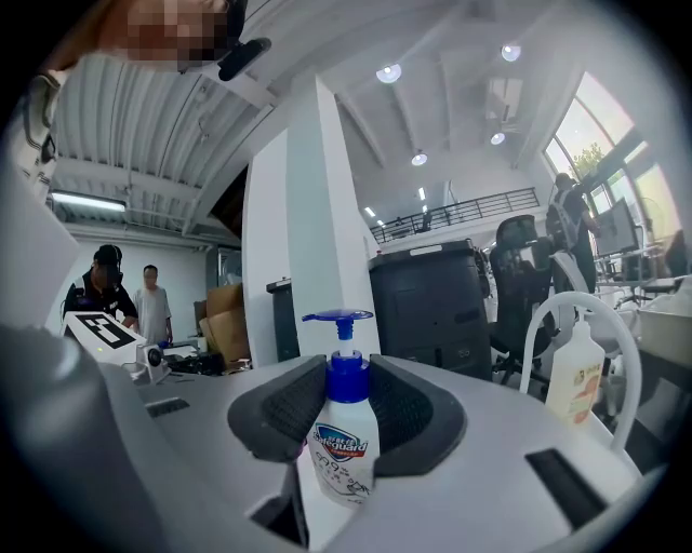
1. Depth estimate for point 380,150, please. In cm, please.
Estimated at 425.7cm.
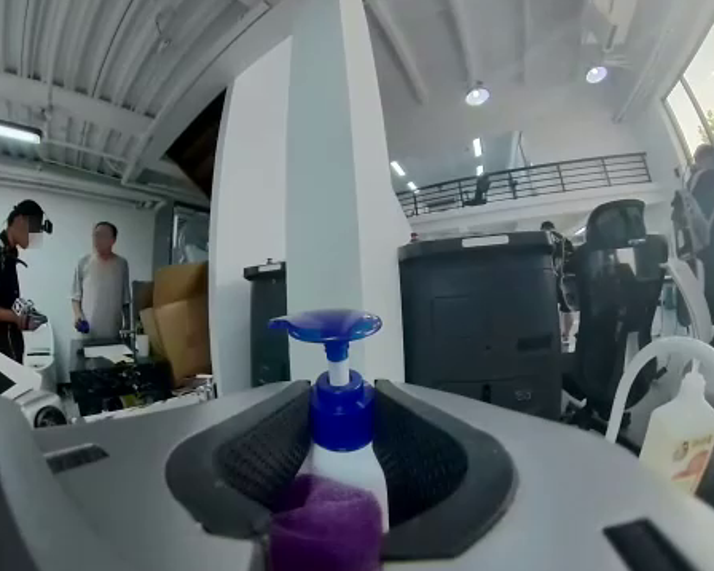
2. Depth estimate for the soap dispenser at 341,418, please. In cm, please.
Estimated at 10.1cm.
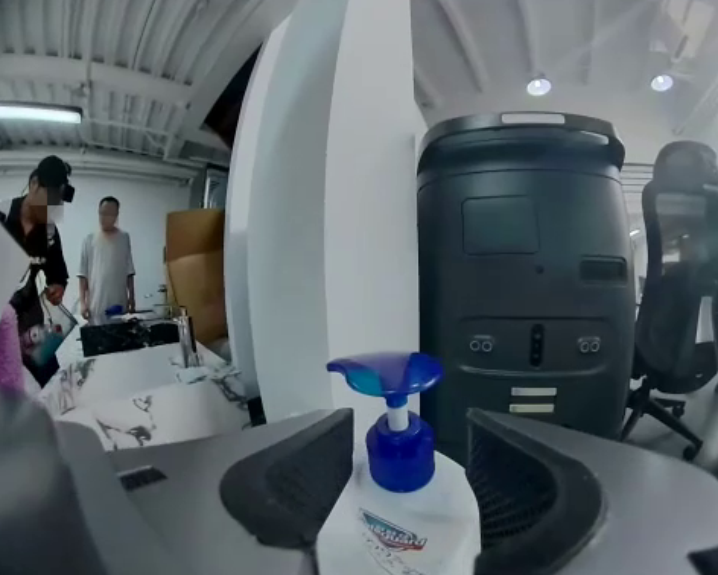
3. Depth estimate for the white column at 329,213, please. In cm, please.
Estimated at 26.8cm.
